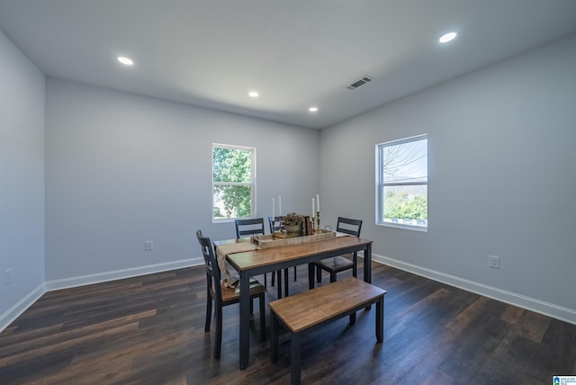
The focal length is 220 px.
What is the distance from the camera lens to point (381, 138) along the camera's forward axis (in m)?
3.70

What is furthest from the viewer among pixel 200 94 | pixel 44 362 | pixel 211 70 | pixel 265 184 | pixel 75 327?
pixel 265 184

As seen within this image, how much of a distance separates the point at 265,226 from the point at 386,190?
92.7 inches

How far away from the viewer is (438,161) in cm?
296

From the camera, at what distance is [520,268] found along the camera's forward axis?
7.62 feet

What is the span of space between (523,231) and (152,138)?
4866 millimetres

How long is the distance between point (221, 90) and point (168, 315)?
2.85 m

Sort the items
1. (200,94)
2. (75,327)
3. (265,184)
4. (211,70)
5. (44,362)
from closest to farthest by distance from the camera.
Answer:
(44,362) < (75,327) < (211,70) < (200,94) < (265,184)

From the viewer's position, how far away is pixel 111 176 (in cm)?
303

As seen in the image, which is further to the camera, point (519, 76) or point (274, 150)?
point (274, 150)

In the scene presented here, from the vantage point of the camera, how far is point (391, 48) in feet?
7.23

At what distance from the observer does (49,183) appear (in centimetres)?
271

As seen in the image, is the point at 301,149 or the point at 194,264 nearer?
the point at 194,264

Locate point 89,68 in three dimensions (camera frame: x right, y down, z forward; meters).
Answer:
(-2.33, -1.45, 2.53)

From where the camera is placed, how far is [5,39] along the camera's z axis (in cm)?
201

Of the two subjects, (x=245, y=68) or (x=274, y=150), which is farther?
(x=274, y=150)

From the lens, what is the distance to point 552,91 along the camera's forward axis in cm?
214

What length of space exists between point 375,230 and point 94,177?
14.3 ft

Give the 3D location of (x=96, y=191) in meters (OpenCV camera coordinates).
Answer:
(-2.63, -0.02, 2.96)

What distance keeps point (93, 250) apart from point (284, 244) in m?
2.74

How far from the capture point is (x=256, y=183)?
416 cm

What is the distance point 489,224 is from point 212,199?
3.91 m

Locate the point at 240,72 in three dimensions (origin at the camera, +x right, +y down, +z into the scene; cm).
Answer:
(-57, -146, 261)
